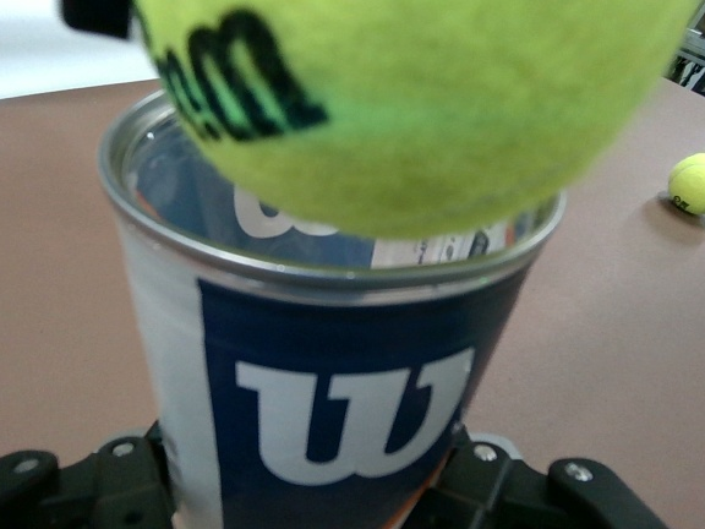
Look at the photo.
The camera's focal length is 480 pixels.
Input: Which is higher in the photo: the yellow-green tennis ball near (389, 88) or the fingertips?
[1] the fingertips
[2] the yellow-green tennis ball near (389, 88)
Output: [2] the yellow-green tennis ball near (389, 88)
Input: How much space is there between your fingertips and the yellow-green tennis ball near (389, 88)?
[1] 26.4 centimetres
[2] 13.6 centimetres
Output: [2] 13.6 centimetres
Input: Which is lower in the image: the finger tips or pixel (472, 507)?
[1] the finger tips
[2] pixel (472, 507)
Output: [2] pixel (472, 507)
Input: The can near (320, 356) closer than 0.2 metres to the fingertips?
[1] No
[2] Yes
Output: [2] Yes
